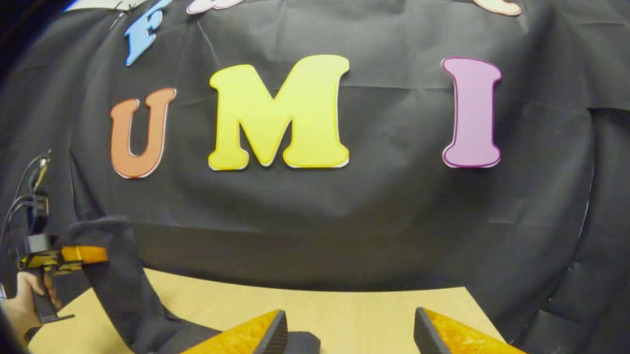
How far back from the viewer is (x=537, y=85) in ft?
1.56

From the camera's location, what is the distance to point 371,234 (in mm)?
571

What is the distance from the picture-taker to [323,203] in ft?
1.87

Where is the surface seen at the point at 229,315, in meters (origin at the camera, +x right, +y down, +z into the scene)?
(-0.216, 0.352, 0.485)

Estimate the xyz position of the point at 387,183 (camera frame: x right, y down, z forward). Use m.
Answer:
(0.159, 0.015, 0.543)

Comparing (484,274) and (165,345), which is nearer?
(165,345)

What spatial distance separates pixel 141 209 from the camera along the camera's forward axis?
628mm

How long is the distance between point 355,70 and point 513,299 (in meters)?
0.87

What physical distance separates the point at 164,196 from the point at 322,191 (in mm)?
452

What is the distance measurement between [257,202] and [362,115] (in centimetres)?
33.4

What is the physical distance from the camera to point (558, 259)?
0.47 metres

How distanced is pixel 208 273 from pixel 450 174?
0.73 meters

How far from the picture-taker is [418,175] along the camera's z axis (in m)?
0.54

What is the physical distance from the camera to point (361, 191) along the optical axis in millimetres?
555

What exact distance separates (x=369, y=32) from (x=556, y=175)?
0.69 metres

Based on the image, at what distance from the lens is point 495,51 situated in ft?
1.57

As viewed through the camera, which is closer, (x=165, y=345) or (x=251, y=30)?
(x=165, y=345)

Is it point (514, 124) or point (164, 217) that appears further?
point (164, 217)

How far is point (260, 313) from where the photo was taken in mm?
496

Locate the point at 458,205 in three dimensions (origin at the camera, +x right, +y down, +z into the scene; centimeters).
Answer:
(34.9, 7.2, 54.2)

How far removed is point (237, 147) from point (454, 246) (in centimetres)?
61.5
